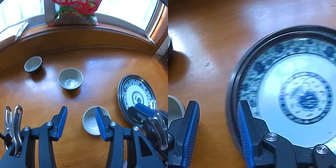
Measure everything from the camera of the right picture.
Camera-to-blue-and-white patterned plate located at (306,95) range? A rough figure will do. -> It's about 158 mm away.
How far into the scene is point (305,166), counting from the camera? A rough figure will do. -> 74 mm from the camera.
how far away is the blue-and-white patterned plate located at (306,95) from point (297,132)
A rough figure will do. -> They're about 36 mm apart.
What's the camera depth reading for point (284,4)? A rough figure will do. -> Point (284,4) sits about 222 mm away.
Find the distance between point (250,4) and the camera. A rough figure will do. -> The depth is 232 mm.
